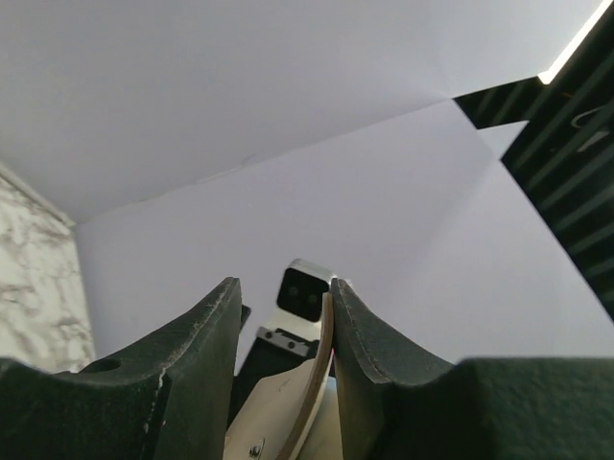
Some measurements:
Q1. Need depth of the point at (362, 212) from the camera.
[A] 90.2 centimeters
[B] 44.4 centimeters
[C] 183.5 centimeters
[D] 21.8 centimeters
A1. A

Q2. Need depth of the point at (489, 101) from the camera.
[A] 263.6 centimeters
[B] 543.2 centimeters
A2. A

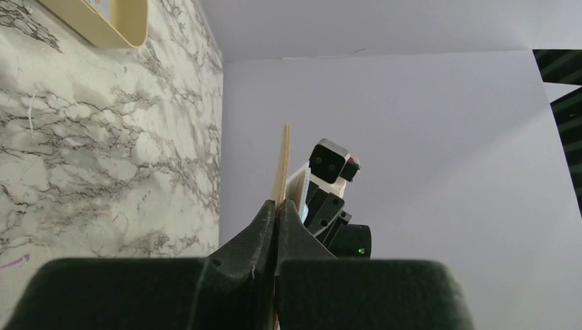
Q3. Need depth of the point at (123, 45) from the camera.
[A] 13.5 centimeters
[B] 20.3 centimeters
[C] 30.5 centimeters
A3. C

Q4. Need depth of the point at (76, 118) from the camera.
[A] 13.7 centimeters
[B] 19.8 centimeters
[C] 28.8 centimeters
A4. C

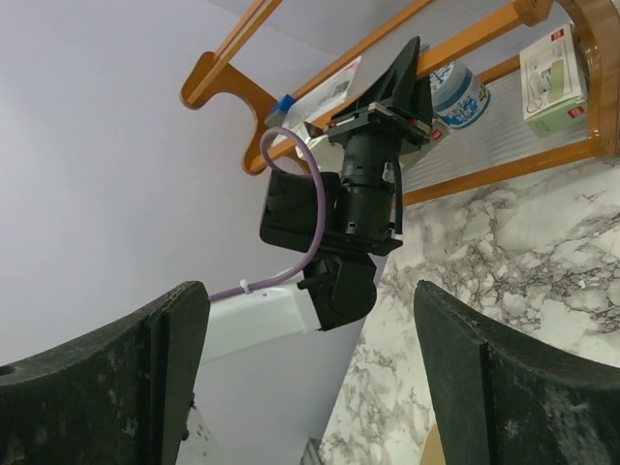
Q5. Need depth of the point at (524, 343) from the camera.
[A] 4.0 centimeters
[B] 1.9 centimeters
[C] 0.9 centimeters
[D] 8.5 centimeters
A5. D

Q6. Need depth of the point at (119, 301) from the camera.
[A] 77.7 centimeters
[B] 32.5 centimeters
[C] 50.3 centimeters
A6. A

